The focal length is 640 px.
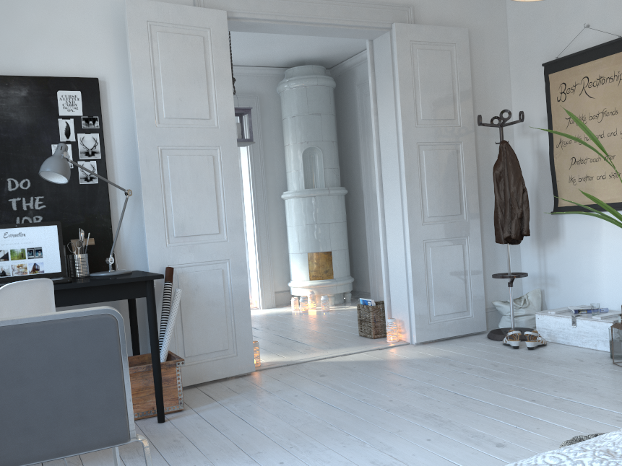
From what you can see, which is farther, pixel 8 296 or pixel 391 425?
pixel 391 425

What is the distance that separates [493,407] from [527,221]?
6.21 feet

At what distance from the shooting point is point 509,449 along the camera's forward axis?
2.55 metres

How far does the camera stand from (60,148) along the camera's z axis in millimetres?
3270

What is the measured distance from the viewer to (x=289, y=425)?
302cm

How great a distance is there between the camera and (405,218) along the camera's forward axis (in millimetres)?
4719

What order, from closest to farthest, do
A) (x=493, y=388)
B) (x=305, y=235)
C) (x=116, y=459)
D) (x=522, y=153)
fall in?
(x=116, y=459), (x=493, y=388), (x=522, y=153), (x=305, y=235)

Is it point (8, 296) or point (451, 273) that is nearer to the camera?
point (8, 296)

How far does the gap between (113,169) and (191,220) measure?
55cm

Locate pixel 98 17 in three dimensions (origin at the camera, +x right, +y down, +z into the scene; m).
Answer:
(-1.27, -1.28, 3.83)

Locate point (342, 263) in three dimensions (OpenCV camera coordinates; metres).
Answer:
(0.36, 0.35, 7.32)

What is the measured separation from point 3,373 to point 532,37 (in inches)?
185

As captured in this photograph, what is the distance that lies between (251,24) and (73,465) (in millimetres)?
2976

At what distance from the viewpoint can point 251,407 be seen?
11.1ft

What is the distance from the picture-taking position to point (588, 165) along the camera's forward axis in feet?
15.2

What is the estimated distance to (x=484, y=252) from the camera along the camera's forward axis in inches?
202

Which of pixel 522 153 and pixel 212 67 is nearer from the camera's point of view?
pixel 212 67

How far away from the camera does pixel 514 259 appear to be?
5.26m

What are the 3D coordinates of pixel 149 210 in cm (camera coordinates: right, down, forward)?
(-95, -13, 377)

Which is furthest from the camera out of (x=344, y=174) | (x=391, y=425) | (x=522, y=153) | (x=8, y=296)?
(x=344, y=174)

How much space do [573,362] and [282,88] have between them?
182 inches

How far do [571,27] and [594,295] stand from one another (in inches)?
76.1

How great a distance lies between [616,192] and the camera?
14.5ft
